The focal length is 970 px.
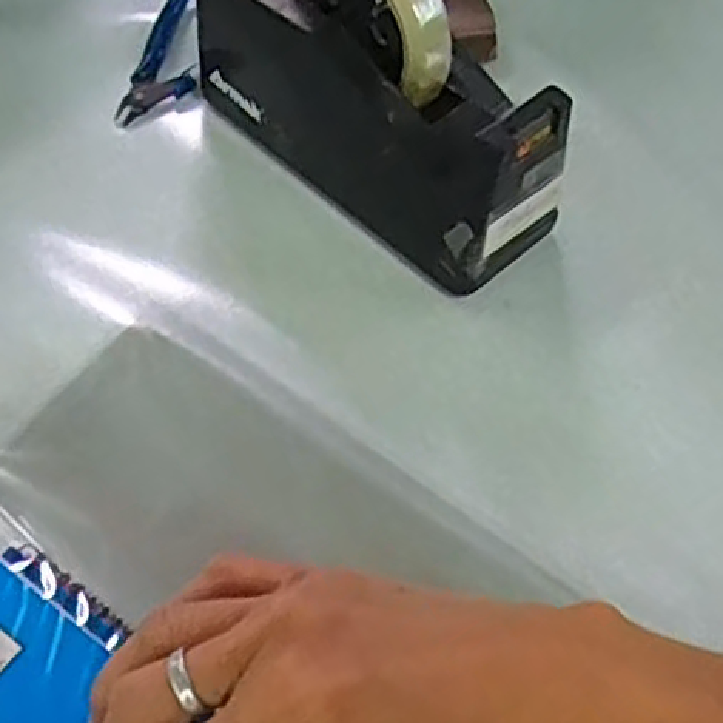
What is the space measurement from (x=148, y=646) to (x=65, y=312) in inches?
8.74

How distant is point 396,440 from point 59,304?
0.563 ft

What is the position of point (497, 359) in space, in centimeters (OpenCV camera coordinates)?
(6.4, -0.1, 46.2)

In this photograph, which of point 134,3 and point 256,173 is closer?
point 256,173

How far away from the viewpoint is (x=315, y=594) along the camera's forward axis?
0.273 meters

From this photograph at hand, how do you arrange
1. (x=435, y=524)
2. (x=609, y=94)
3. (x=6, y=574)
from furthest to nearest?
(x=609, y=94), (x=435, y=524), (x=6, y=574)

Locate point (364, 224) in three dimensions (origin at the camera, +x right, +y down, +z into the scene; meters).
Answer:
(0.002, -0.071, 0.502)

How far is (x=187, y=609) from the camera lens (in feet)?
0.908

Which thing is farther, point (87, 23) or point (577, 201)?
point (87, 23)

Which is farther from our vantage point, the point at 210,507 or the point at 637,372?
the point at 637,372

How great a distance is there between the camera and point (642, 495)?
426mm

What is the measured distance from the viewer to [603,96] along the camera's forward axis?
570 mm

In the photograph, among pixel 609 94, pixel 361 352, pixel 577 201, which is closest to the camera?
pixel 361 352

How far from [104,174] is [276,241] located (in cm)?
10.4

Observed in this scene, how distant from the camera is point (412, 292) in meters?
0.482

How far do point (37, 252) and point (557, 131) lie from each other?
0.840 feet

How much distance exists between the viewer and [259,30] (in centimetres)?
47.8

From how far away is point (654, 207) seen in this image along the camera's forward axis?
0.526m

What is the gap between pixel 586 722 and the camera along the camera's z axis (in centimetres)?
25.6

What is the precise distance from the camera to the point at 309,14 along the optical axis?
1.511 feet

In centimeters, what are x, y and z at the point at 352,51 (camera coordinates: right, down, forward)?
(-0.4, -14.6, 45.6)

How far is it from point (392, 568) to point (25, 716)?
0.496 ft

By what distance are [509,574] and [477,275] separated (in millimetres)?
148
